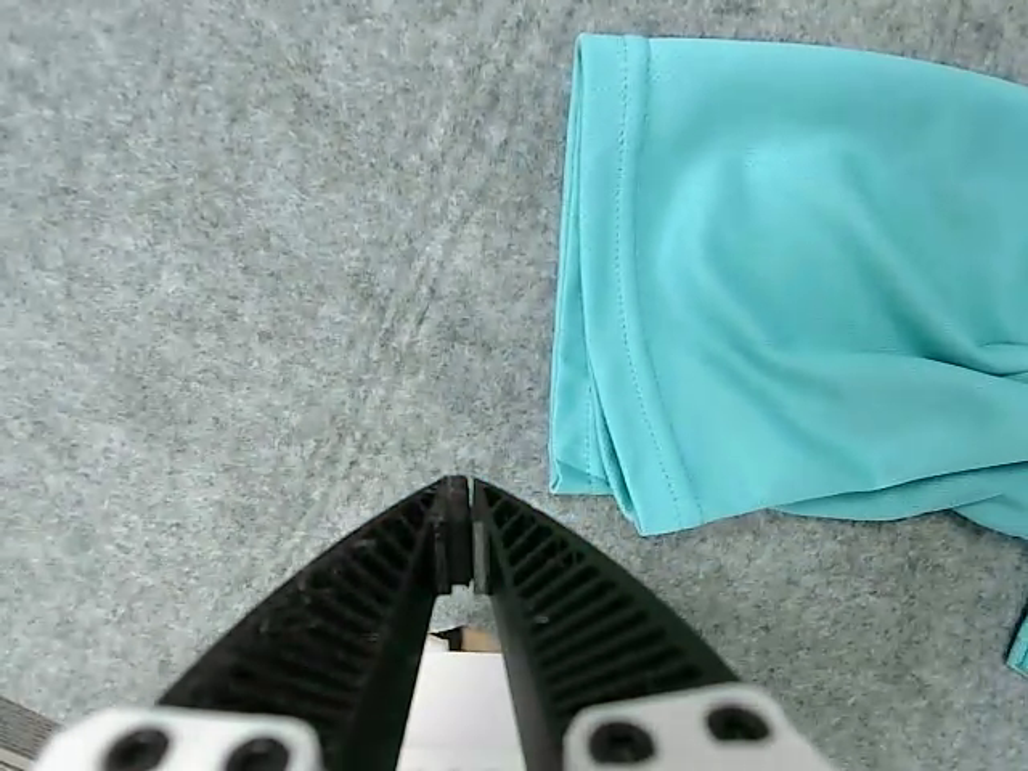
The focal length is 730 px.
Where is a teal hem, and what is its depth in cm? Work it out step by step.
Location: (611, 387)
Opposite edges: (576, 59), (628, 515)
Apparent span = sqrt((628 - 576)^2 + (515 - 59)^2) = 459 px
True span ≈ 13.9 cm
Depth = focal length * true span / apparent span = 730 * 13.9 / 459 = 22.1 cm
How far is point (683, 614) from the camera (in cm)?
25.3
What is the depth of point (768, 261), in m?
0.222
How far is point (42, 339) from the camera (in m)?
0.235
